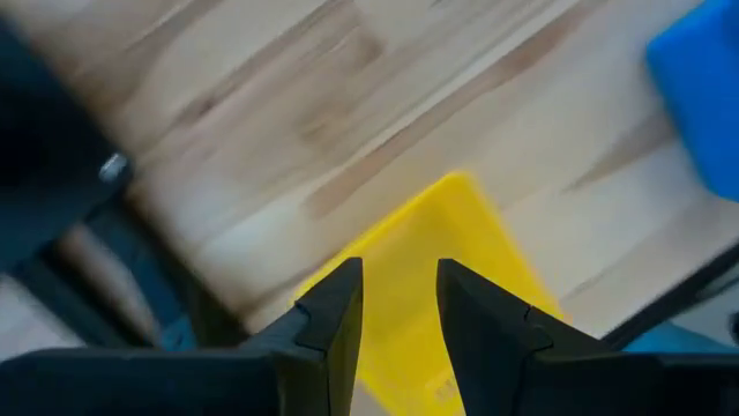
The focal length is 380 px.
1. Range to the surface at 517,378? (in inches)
~2.4 inches
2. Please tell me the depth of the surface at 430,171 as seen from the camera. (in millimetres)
~266 millimetres
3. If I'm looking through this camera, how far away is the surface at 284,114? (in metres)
~0.242 metres
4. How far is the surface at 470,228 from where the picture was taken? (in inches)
~11.0 inches
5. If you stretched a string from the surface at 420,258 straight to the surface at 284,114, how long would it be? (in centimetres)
~13.9 centimetres
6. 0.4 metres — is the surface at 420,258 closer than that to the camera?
yes
